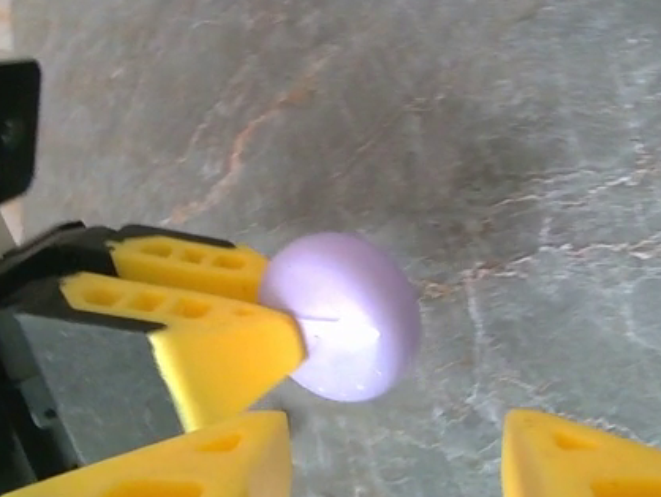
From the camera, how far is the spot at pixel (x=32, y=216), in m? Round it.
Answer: Approx. 0.64m.
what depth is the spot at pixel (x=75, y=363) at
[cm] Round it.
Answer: Approx. 16cm.
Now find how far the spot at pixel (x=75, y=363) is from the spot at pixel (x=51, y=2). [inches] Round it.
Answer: Approx. 19in.
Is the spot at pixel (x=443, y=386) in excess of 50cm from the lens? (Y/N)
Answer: N.
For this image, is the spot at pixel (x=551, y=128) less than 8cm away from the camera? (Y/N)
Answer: N.
